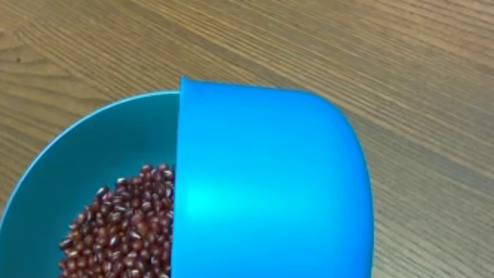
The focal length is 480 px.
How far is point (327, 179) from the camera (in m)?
0.102
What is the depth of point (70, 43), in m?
0.425
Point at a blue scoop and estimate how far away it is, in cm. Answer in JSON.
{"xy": [272, 240], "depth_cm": 9.7}
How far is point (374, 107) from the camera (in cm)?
34.7
